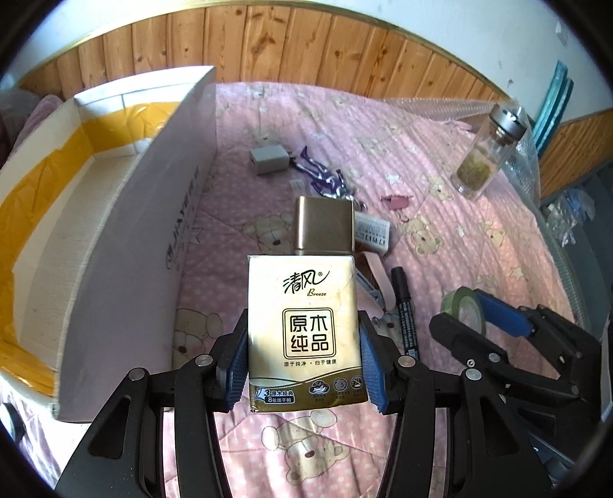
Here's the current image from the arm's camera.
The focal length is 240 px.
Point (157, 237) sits 13.1 cm from the camera.
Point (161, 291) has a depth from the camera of 14.2 cm.
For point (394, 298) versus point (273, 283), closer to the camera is point (273, 283).
